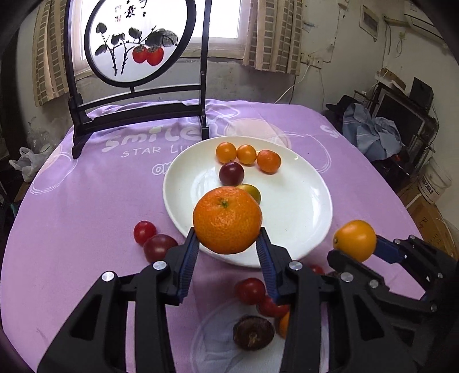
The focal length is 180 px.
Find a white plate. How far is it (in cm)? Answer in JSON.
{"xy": [301, 200], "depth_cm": 27.2}
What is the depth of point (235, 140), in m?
0.337
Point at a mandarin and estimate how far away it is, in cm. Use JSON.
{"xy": [227, 219], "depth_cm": 10.0}
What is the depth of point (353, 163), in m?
0.365
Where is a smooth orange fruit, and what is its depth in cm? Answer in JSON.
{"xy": [356, 239], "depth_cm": 10.2}
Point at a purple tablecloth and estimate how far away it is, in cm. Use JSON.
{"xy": [85, 200], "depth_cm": 23.2}
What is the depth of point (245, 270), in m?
0.194
